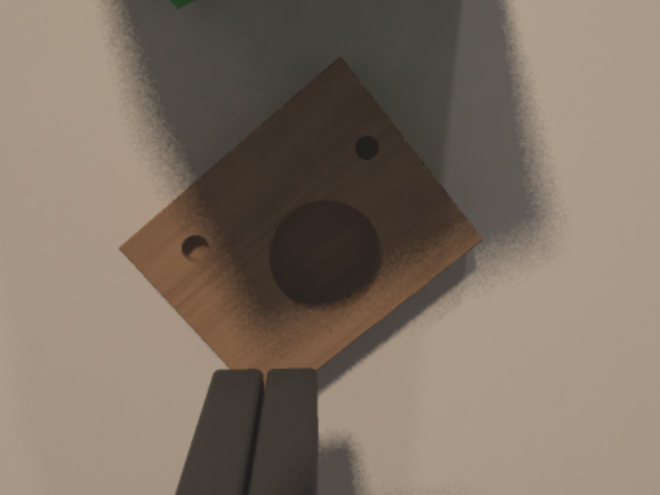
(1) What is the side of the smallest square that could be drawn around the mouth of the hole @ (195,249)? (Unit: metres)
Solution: 0.007 metres.
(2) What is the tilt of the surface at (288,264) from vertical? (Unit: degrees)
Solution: 90°.
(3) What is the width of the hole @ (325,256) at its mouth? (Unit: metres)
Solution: 0.027 metres.
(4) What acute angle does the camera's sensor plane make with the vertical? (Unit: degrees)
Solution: 80°.
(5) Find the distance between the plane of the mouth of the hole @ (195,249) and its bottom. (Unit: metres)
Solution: 0.004 metres.
